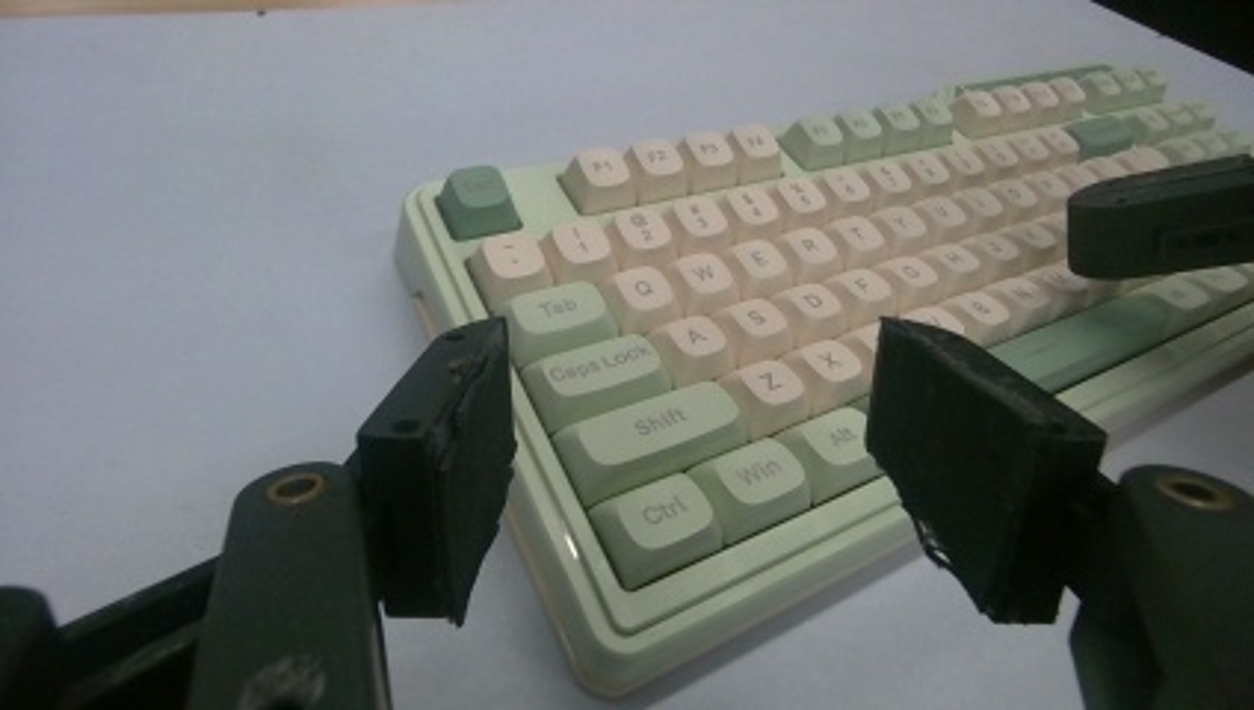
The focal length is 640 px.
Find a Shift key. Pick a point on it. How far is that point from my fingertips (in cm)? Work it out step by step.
Where the fingertips would meet: at (684, 366), depth ≈ 11.2 cm
Shift key: at (646, 439), depth ≈ 13.5 cm
Forward = object depth - fingertip depth = 13.5 - 11.2 = 2.3 cm
Right of the fingertips ≈ -0.6 cm
Down from the fingertips ≈ 1.6 cm
Straight-line distance = sqrt(forward^2 + right^2 + down^2) = sqrt(2.3^2 + (-0.6)^2 + 1.6^2) = 2.9 cm
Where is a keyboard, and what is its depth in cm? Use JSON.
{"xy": [693, 261], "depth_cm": 17.5}
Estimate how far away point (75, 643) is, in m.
0.055
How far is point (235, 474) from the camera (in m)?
0.151
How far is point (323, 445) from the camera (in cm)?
15.9
